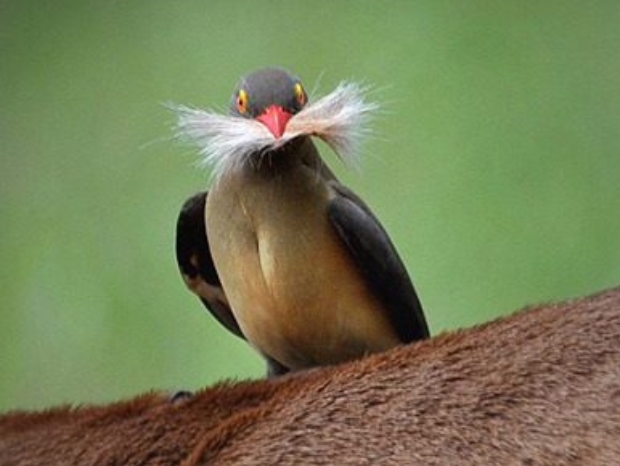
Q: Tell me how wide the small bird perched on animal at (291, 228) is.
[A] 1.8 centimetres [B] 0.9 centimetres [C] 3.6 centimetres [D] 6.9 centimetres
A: D
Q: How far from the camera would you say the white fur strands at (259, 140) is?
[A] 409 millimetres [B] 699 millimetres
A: B
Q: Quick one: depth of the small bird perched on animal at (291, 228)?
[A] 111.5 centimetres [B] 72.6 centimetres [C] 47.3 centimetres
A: B
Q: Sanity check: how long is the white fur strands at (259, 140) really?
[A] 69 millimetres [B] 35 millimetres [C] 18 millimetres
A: A
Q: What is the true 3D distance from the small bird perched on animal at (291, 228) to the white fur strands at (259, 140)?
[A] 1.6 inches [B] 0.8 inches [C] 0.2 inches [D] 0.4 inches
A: A
